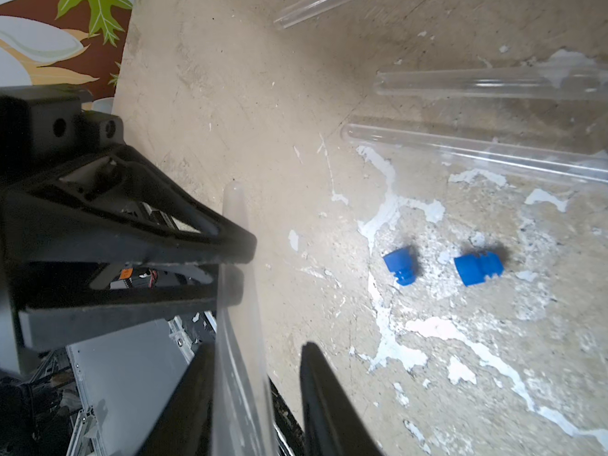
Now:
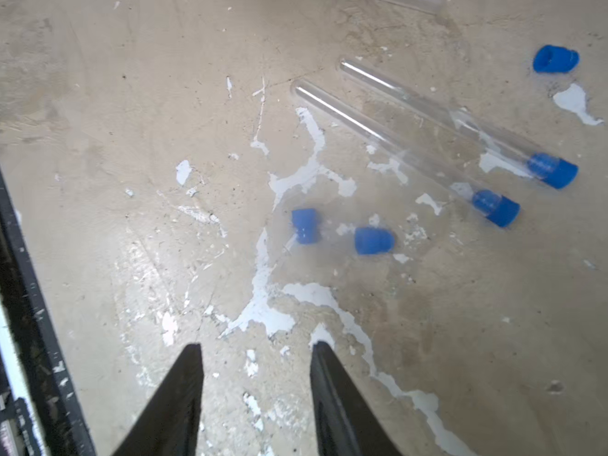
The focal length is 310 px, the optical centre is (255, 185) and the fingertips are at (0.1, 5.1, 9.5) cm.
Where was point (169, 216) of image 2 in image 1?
[297, 278]
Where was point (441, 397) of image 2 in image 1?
out of view
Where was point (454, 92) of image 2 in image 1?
[537, 36]
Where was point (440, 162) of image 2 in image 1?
[545, 141]
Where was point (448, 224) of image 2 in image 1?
[585, 218]
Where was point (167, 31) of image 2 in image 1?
[243, 130]
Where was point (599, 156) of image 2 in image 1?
out of view
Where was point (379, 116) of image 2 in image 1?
[443, 117]
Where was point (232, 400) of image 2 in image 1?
[396, 425]
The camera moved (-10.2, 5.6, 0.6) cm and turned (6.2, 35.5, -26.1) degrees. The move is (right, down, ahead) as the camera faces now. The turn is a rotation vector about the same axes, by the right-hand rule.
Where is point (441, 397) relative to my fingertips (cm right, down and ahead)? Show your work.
Same point in image 1: out of view, so can't triangulate
Depth by eye ≈ 17.7 cm
Right of the camera ≈ 10.7 cm
Down from the camera ≈ 11.4 cm
Offset = (right, down, depth) − fingertips = (10.7, 11.4, 17.7) − (0.1, 5.1, 9.5) = (10.6, 6.3, 8.2) cm
Would closing now pinch that exact spot? no
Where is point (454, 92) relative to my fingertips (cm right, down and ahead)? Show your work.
Same point in image 1: (537, 36)
Lens distortion: small
Corrected for the turn = (537, 36) rotated by (-6.2, -35.5, 26.1) degrees = (311, 171)
Shift in x = 311 − 454 = -143 px
Pixels from centre = 311 − 255 = 56 px
Depth = (focal length × move right − pixels from centre × move ahead) ÷ shift = (310 × (-10.2) − 56 × 0.6) ÷ (-143) = (-3162 − 33.6) ÷ (-143) = -3195.6 ÷ (-143) = 22.3 cm
Right of the camera ≈ 14.4 cm
Down from the camera ≈ -6.2 cm
Offset = (right, down, depth) − fingertips = (14.4, -6.2, 22.3) − (0.1, 5.1, 9.5) = (14.3, -11.3, 12.8) cm
Would closing now pinch that exact spot? no
